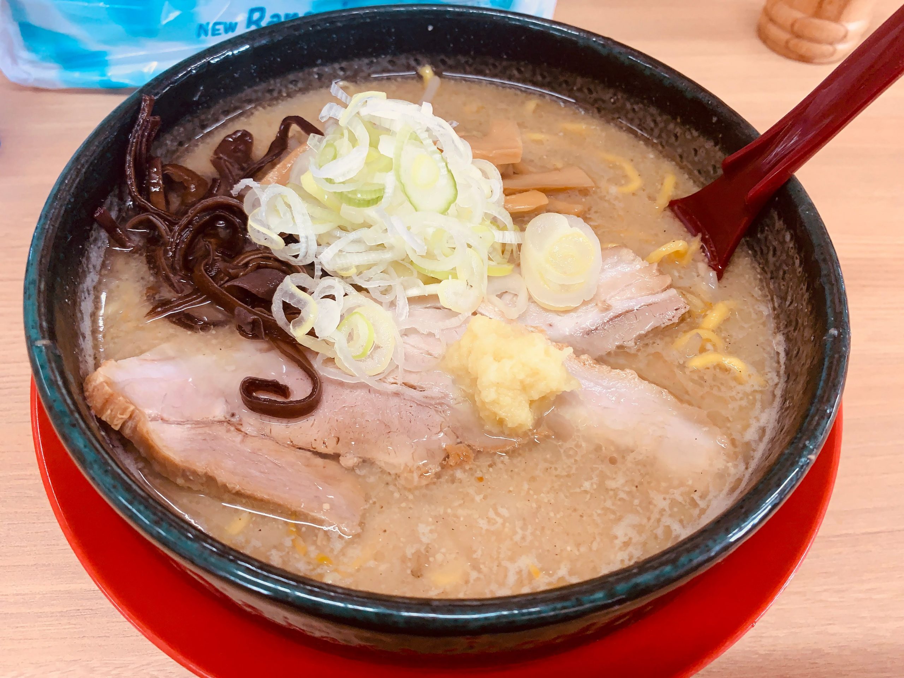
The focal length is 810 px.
Operator: Hey, how wide's the grated ginger mound at x=508, y=372?
A. 6 mm
B. 29 mm
C. 3 mm
D. 13 mm
Robot: B
Operator: width check, the sliced white leek at x=560, y=260 vs 40 mm: is it wider
A. Yes
B. No
Robot: B
Operator: Before I go further, how long is the pork slice with fat rim at x=226, y=456?
A. 66 mm
B. 41 mm
C. 170 mm
D. 106 mm
Robot: A
